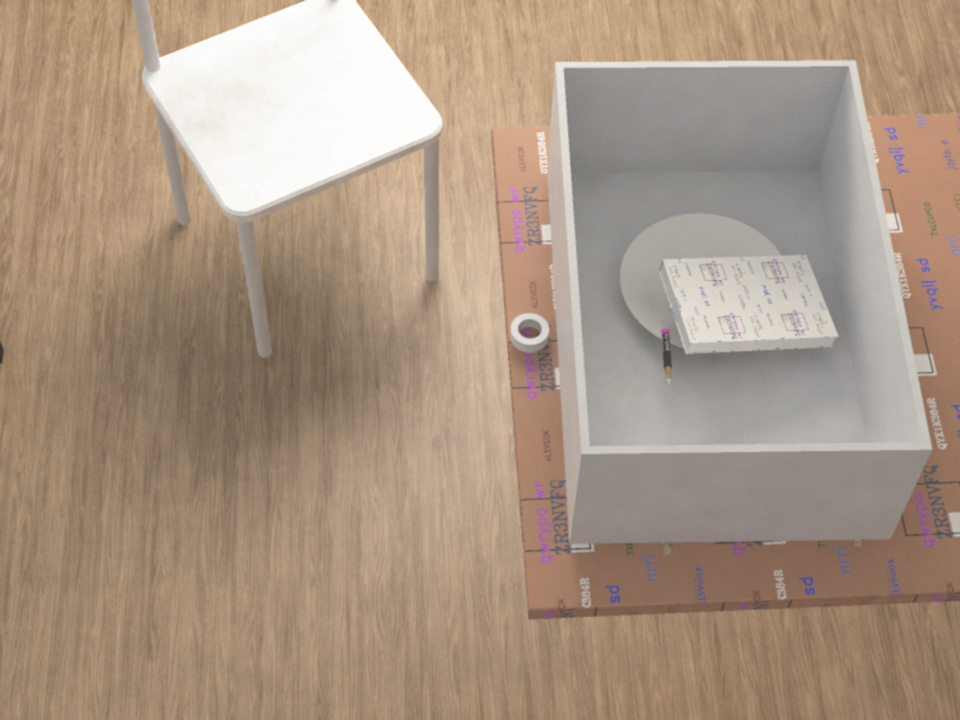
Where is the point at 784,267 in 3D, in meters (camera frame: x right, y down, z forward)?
(0.409, -0.124, 2.303)

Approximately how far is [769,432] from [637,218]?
38.0 cm

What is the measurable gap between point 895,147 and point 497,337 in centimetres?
113.1

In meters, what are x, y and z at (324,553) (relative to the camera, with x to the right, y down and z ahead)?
(-0.286, 0.356, 3.160)

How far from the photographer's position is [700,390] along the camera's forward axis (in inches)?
88.57

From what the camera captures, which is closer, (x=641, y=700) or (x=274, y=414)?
(x=641, y=700)

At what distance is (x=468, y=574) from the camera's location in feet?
10.31

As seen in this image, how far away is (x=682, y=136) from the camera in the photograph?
2388mm

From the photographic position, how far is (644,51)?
3.87 m

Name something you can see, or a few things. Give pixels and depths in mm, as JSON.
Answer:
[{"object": "pencil", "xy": [666, 352], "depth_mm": 2233}]

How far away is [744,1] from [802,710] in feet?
5.67

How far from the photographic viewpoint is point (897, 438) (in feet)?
6.76

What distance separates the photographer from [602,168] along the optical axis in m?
2.44

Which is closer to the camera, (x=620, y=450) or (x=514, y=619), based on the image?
(x=620, y=450)

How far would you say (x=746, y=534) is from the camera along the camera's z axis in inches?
83.32

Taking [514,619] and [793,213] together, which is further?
[514,619]

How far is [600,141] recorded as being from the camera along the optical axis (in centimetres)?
239.3

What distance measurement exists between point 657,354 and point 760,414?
6.24 inches
